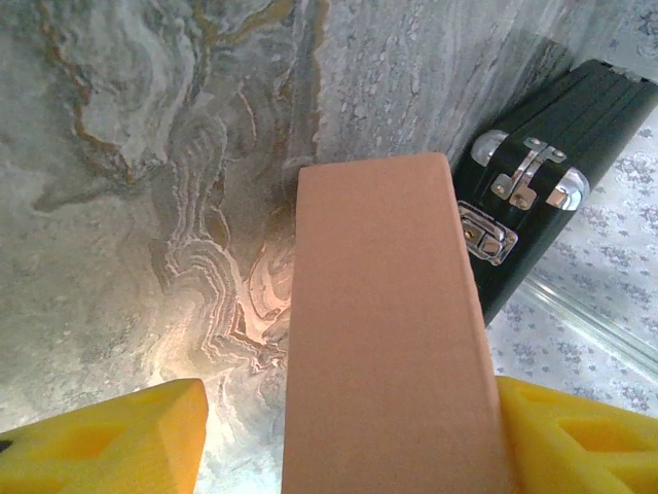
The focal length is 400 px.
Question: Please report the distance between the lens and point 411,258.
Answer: I'd say 0.090 meters.

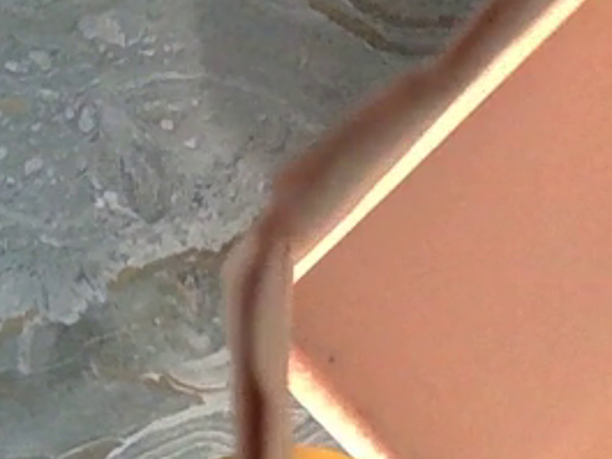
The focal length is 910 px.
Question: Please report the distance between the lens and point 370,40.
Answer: I'd say 0.213 meters.

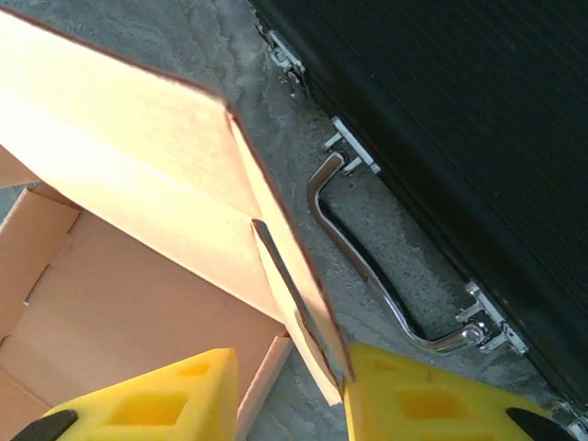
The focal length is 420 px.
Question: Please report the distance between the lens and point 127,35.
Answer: I'd say 0.255 meters.

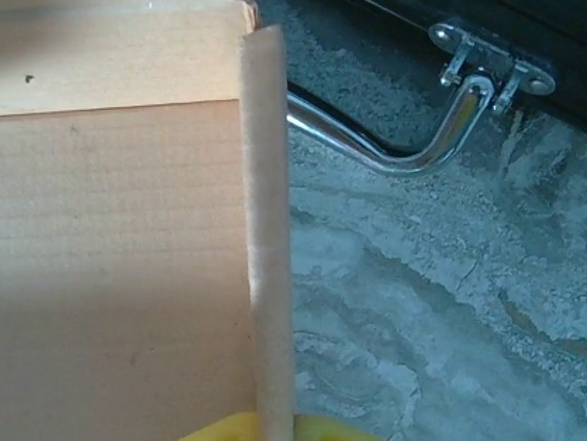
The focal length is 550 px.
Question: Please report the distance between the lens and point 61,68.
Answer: I'd say 0.101 meters.

